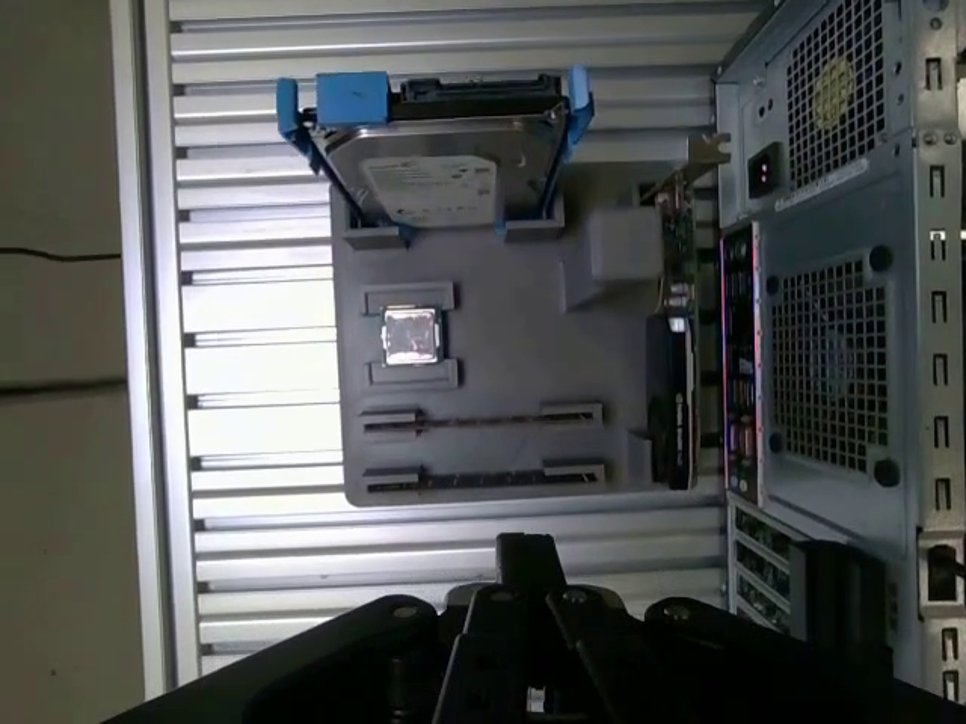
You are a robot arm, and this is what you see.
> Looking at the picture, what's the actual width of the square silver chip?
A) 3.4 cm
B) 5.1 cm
A)
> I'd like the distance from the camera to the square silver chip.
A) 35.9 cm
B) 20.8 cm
A)
